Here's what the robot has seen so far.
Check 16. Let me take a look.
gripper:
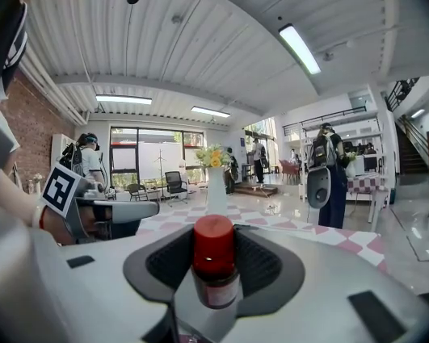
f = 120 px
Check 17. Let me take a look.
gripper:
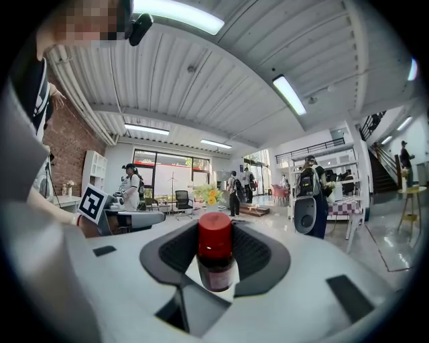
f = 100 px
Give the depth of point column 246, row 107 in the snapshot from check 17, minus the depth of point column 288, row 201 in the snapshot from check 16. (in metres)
-0.81m
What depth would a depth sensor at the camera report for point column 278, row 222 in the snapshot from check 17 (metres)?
Around 2.43m
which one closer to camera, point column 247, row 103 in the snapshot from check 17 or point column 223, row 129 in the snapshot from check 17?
Point column 247, row 103 in the snapshot from check 17
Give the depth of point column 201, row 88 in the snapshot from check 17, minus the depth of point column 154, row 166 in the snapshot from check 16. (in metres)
-2.31m
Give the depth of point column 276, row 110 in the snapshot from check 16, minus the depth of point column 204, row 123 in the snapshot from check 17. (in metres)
0.64m
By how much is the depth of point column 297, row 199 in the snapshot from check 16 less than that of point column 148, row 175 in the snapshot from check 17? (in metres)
0.80m
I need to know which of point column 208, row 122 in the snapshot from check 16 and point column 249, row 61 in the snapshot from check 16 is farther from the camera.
Point column 208, row 122 in the snapshot from check 16
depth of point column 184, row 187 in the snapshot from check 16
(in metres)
Around 3.85m
